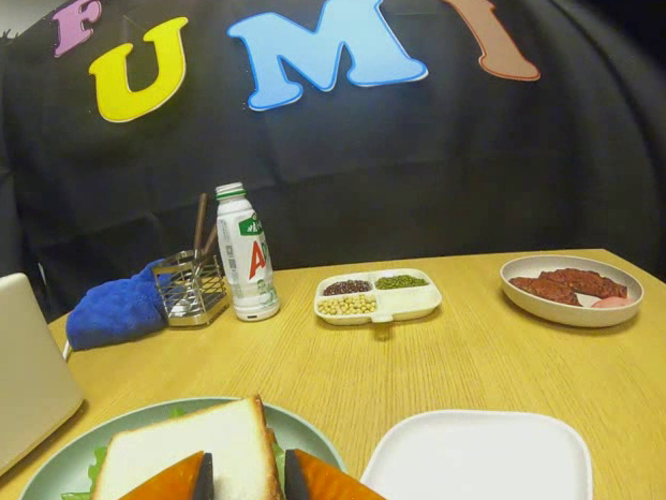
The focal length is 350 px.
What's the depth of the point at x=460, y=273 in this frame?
55.4 cm
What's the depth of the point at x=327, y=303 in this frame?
44.5 cm
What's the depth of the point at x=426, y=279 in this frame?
48.6 cm
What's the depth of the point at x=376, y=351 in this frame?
34.1 cm
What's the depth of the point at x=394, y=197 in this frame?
63.8 cm
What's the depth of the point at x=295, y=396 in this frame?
27.3 cm
